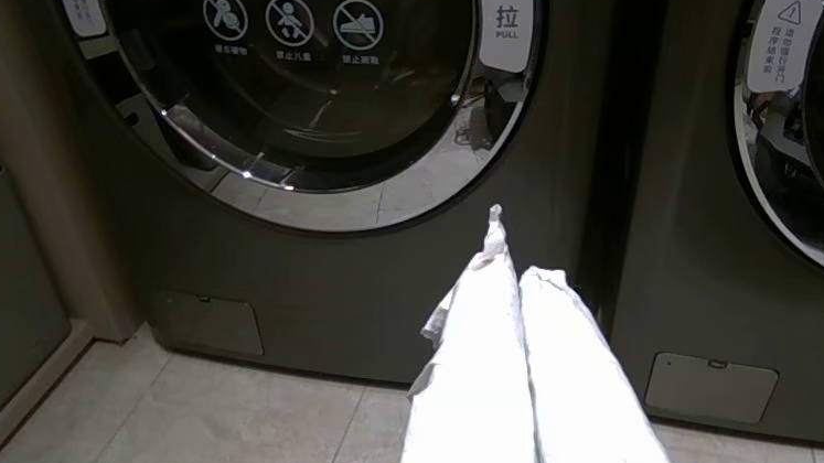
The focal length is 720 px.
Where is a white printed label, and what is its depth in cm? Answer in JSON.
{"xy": [790, 14], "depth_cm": 67.2}
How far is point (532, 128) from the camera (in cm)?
81.5
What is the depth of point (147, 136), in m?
0.903
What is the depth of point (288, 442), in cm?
106.3
